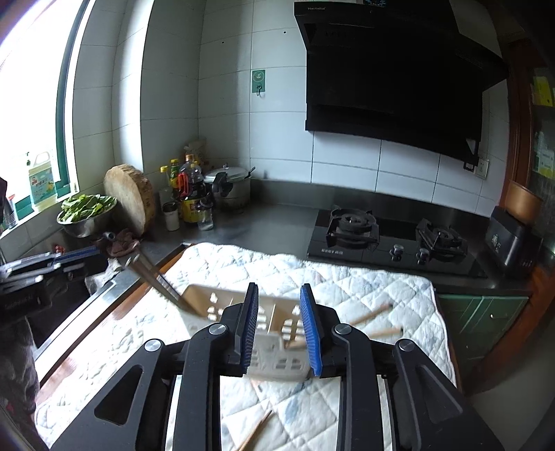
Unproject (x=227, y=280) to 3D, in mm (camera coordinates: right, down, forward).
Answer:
(-124, 111, 519)

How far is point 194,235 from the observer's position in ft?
2.56

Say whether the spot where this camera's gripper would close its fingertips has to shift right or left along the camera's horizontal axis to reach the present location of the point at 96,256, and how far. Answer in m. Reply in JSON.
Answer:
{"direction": "left", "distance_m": 0.148}

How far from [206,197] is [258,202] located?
1.158ft

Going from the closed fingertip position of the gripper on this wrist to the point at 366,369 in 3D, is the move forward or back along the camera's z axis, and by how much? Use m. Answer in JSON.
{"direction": "back", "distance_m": 0.071}

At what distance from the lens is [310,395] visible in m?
0.26

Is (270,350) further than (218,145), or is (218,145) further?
(218,145)

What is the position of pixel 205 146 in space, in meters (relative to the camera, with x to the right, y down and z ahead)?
(-0.406, -0.513, 1.094)

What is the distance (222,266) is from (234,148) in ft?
2.46

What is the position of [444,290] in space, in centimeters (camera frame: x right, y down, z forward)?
(54.6, 17.7, 51.9)

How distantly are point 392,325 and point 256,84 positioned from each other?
113.0 centimetres

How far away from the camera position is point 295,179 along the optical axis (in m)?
1.06

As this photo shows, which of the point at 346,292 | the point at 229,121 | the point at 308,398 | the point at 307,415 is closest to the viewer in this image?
the point at 307,415

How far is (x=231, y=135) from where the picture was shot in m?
1.03

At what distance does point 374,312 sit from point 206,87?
1.28m

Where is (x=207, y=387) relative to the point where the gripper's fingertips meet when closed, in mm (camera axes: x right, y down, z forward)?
(-22, 10, -77)

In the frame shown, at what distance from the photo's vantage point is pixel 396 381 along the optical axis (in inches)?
2.21

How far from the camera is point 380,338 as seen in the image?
0.35 meters

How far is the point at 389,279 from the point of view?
0.51 meters

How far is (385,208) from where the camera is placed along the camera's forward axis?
3.140 ft

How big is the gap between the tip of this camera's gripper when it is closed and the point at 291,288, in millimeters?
381

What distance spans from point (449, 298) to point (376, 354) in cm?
71.5

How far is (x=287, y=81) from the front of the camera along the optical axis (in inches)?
32.81

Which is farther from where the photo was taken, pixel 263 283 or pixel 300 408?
pixel 263 283

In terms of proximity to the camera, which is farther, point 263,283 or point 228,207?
point 228,207

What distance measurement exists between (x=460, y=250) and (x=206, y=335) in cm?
96.1

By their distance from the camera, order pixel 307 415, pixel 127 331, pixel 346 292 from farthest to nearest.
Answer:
pixel 346 292 → pixel 127 331 → pixel 307 415
